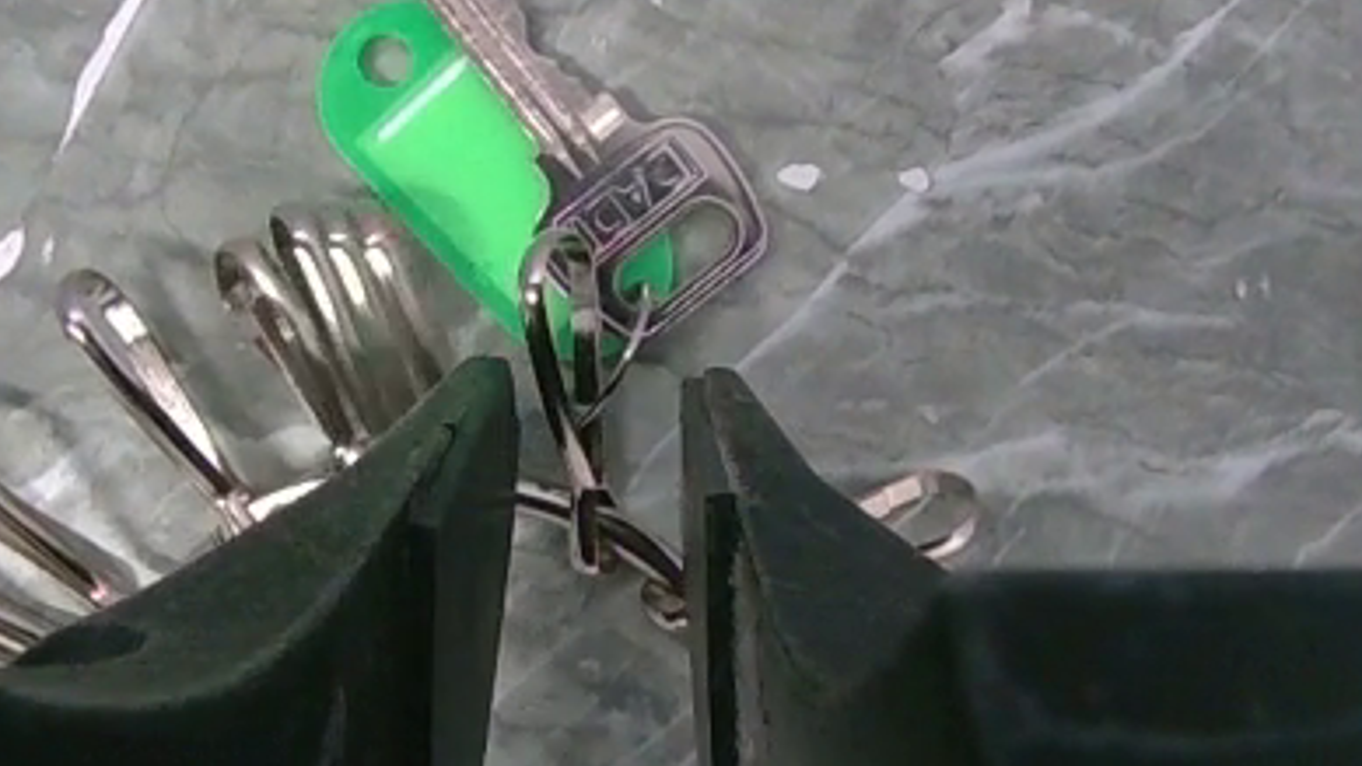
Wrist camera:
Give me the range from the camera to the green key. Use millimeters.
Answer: roughly 159 mm
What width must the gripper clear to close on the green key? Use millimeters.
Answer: roughly 18 mm
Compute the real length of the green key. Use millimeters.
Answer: roughly 34 mm
